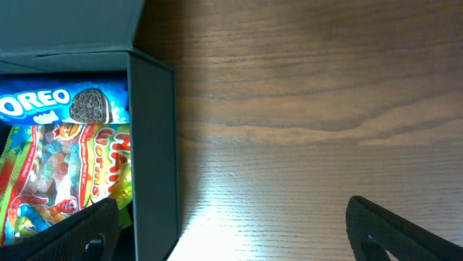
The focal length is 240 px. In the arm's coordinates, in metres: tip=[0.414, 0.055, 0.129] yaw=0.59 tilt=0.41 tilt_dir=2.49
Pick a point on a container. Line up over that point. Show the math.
Container: pixel (151, 145)
Where the gripper would land: (249, 158)
Error right in the image ≈ -0.075 m
Error up in the image ≈ 0.017 m
Image right, in the arm's axes = (cos(yaw), sin(yaw)) = (cos(0.59), sin(0.59)) = (0.831, 0.556)
Image up, in the arm's axes = (-sin(yaw), cos(yaw)) = (-0.556, 0.831)
Move = error right · image right + error up · image up = -0.075 · (0.831, 0.556) + 0.017 · (-0.556, 0.831) = (-0.072, -0.028) m
Goal = tip + move = (0.414, 0.055) + (-0.072, -0.028) = (0.342, 0.027) m
Distance to move = √((-0.072)² + (-0.028)²) = 0.077 m
Lined up already (within 0.02 m)? 0.077 ≥ 0.02, so no
